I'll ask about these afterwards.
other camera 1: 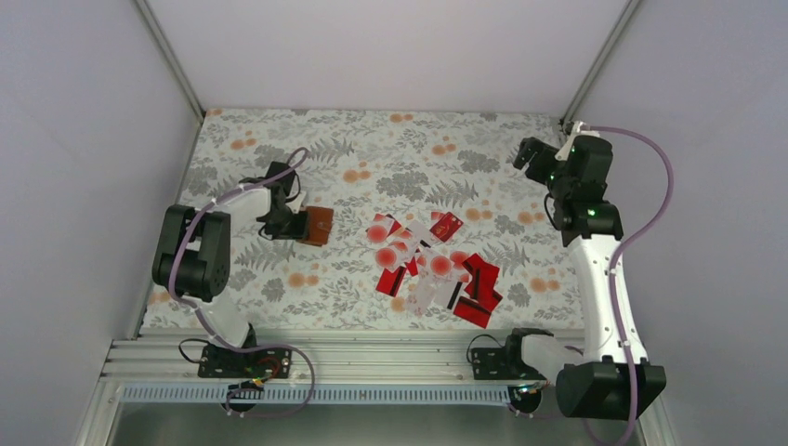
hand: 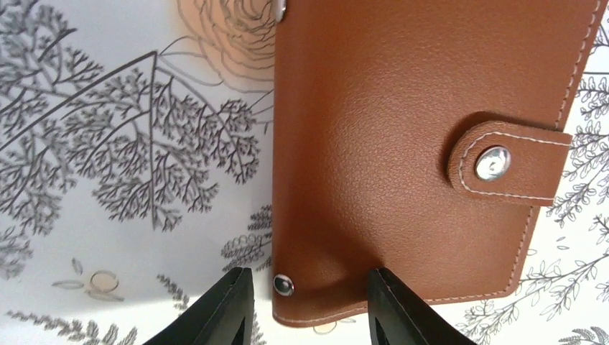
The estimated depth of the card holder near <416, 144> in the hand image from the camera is 8 cm.
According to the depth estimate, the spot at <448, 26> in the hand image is 7 cm from the camera.
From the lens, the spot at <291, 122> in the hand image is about 8 cm away.
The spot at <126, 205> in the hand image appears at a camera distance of 9 cm.
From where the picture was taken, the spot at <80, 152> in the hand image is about 8 cm away.
